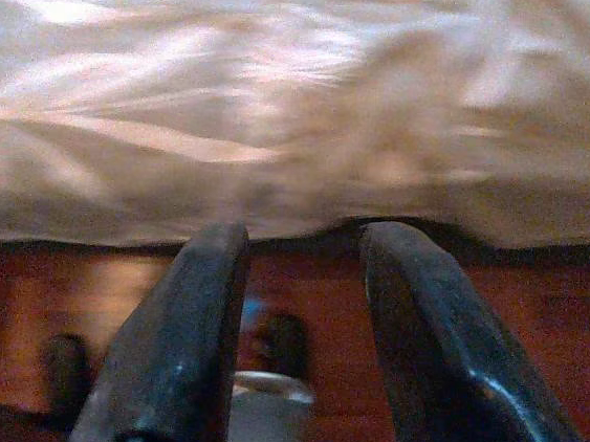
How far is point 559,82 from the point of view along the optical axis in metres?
0.268

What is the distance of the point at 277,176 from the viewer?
11.36 inches

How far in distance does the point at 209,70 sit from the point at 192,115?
0.031 m

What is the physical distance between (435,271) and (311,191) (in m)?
0.239

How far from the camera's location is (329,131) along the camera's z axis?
0.270m

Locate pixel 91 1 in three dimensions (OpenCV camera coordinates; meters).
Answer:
(-0.132, -0.143, 0.262)

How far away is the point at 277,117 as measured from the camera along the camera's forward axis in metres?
0.266

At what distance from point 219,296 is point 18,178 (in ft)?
0.925

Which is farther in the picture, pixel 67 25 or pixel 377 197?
pixel 377 197

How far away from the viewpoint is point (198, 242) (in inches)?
3.09

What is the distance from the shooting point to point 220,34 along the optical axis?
0.855 ft

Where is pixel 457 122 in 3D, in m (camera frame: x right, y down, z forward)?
(0.106, -0.065, 0.275)

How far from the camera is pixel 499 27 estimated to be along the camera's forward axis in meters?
0.264

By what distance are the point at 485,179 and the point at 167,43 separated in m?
0.238

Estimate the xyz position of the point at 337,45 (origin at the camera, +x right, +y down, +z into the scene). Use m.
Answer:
(0.026, -0.109, 0.257)

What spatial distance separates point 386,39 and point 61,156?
22.5cm

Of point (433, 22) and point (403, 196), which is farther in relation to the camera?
point (403, 196)

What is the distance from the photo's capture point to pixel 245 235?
89 mm

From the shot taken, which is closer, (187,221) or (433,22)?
(433,22)

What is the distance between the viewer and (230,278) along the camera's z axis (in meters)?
0.071

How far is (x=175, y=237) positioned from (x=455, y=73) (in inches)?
10.06
